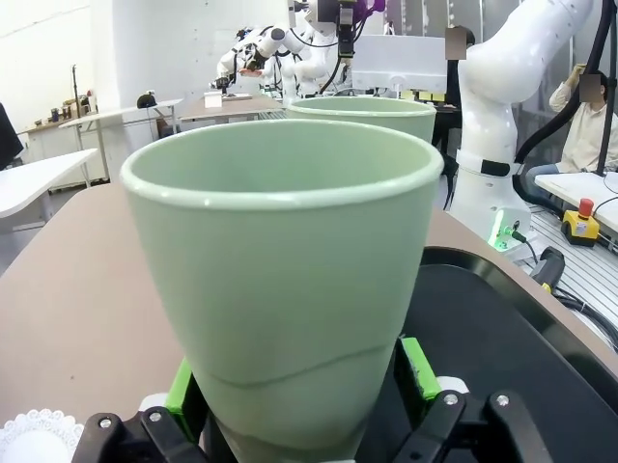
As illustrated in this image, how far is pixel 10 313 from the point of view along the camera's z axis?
0.258 metres

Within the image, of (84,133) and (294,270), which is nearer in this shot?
(294,270)

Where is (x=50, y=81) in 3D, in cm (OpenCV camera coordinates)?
(-310.8, -191.9, 316.8)

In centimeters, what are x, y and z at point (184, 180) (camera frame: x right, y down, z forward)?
(-3.7, -1.8, 10.2)

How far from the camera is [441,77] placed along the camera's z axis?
1805 mm

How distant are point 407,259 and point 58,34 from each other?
4860mm

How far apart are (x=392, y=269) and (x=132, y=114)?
3.788 m

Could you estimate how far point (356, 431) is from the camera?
0.359 ft

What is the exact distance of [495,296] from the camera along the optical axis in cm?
27.8

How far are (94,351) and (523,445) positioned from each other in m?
0.276

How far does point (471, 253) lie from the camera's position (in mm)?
320

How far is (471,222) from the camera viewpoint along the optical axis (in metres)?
0.608

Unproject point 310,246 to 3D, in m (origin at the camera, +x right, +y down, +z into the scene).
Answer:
(0.001, 0.001, 0.059)

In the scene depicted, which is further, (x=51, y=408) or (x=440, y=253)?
(x=440, y=253)

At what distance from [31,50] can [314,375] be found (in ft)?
16.576

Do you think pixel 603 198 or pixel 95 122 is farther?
pixel 95 122

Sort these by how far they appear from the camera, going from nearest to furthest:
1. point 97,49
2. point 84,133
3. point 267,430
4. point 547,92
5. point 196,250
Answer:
point 196,250, point 267,430, point 547,92, point 97,49, point 84,133

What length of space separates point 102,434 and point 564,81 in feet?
10.750

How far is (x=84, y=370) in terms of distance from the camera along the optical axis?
0.210 m

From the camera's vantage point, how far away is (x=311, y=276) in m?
0.063

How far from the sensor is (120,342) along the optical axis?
0.241m

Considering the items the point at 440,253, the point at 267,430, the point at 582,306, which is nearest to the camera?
the point at 267,430

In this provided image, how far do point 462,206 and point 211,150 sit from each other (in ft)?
1.995
